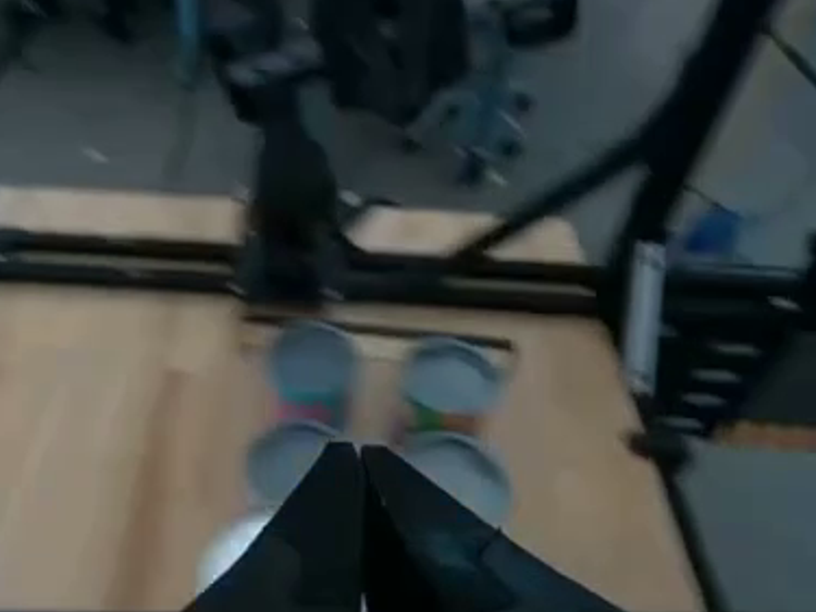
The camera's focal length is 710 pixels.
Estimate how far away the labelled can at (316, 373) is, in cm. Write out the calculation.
Real span ≈ 5.6 cm
Edges: (270, 364), (353, 380)
Span in pixels = √((353 - 270)² + (380 - 364)²) = 85 px
Distance from the camera = focal length · real span / span in pixels = 710 · 5.6 / 85 = 46.8 cm
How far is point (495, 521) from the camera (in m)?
0.39
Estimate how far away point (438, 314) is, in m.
0.81
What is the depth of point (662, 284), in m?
0.81
